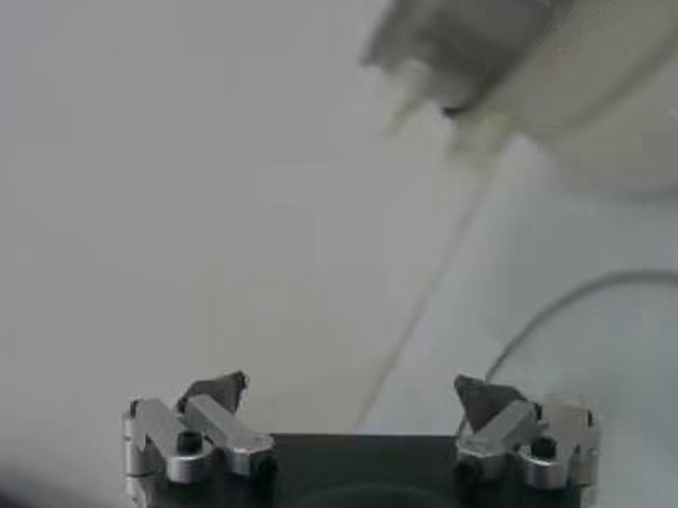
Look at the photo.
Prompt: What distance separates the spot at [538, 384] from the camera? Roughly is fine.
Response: ~40 cm

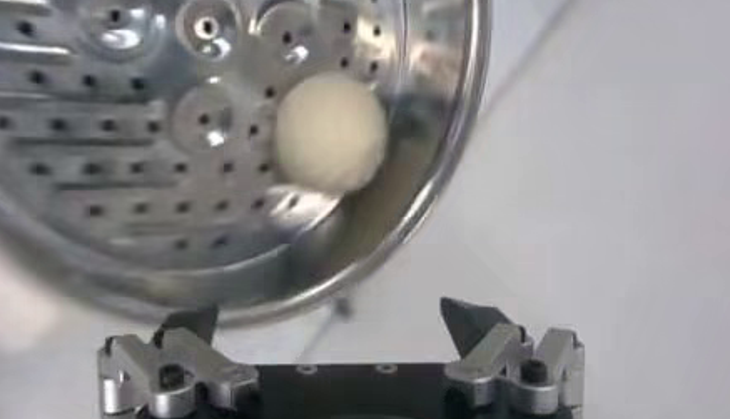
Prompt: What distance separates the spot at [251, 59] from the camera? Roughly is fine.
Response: ~32 cm

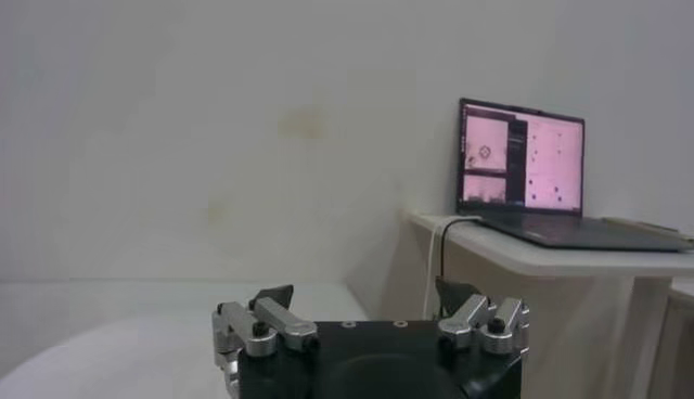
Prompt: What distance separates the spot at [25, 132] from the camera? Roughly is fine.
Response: ~58 cm

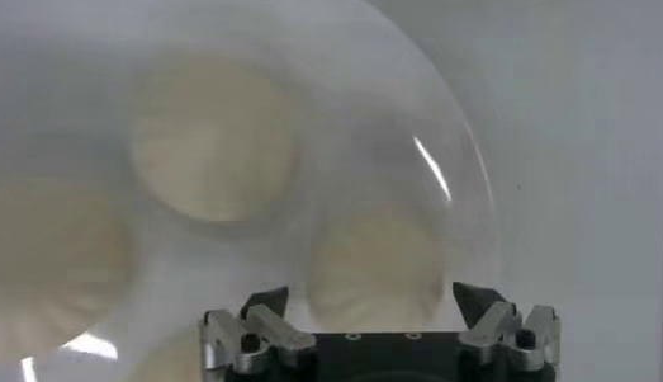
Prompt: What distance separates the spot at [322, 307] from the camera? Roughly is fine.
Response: ~23 cm

